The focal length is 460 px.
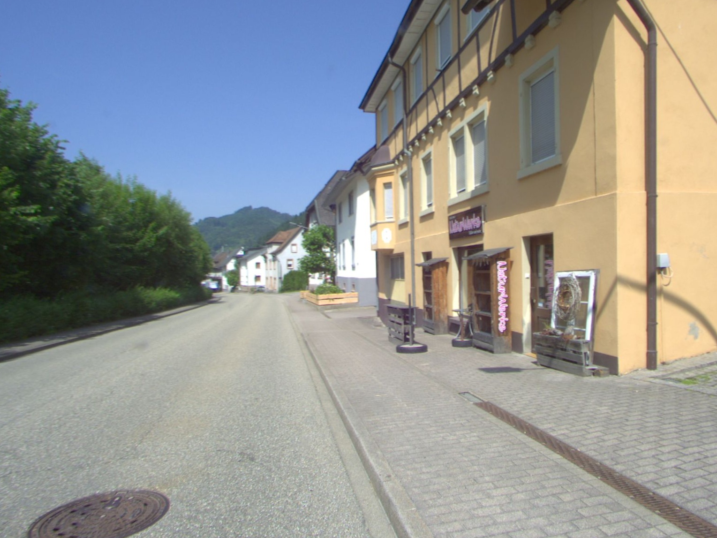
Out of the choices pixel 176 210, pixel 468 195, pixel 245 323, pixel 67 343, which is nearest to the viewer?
pixel 468 195

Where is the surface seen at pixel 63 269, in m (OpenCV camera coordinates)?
(-14.40, 0.04, 22.94)

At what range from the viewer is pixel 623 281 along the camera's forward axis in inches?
234

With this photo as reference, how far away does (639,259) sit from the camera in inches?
235

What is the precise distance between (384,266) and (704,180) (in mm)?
13613

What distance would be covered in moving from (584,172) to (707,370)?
301cm

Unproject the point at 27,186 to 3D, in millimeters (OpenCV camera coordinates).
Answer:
(-13119, -3134, 18762)

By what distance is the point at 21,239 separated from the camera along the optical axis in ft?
50.2

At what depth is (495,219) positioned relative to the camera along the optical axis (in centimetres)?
943

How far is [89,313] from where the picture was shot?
64.1 ft

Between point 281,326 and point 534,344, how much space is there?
12110 mm

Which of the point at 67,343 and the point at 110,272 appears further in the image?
the point at 110,272

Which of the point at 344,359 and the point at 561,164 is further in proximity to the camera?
the point at 344,359

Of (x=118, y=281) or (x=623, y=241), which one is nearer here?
(x=623, y=241)

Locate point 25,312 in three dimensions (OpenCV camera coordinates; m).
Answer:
(-10.57, 1.32, 14.92)

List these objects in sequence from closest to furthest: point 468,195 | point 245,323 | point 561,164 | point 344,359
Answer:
point 561,164 → point 344,359 → point 468,195 → point 245,323

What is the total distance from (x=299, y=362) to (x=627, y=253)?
246 inches

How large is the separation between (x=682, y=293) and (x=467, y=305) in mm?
5865

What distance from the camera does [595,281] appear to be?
20.6 ft

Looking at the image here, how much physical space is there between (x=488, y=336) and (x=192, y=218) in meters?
35.9

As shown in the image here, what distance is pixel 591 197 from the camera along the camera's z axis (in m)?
6.53

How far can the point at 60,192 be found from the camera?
1747 centimetres

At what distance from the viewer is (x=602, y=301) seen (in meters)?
6.26
